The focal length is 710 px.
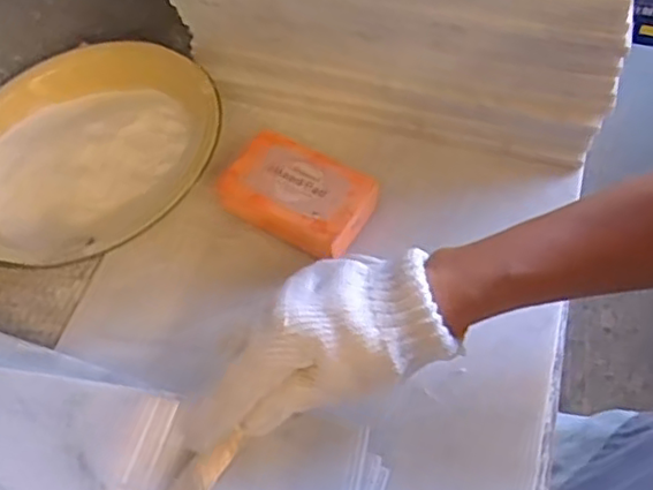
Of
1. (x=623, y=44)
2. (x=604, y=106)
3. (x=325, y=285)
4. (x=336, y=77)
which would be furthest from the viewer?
(x=336, y=77)

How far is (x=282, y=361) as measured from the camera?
382 millimetres

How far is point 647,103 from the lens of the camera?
149.8 centimetres

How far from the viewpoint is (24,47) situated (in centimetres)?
63.2

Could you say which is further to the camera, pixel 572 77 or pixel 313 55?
pixel 313 55

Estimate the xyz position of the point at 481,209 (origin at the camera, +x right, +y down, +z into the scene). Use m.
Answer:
(0.109, -0.025, 0.488)

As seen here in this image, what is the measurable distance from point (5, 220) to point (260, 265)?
0.586ft

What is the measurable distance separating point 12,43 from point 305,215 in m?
0.349

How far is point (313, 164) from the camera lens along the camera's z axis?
1.597 ft

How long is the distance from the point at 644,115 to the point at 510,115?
1.196m

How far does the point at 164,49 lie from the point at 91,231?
0.472 feet

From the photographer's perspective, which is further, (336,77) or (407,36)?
(336,77)

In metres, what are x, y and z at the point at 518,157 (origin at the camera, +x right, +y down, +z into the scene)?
(0.141, -0.064, 0.505)

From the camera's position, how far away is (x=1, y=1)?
65.9cm

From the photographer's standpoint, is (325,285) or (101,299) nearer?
(325,285)

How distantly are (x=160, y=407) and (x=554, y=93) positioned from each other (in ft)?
1.032

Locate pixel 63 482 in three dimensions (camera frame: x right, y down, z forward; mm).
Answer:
(-137, 125, 400)

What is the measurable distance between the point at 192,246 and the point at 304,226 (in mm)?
87

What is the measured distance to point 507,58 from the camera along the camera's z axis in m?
0.451

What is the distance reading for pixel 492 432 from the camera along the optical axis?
41.3 cm

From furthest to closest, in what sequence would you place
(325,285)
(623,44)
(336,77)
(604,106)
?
(336,77)
(604,106)
(623,44)
(325,285)

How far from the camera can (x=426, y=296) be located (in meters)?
0.362

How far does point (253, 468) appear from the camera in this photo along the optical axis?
38.4cm
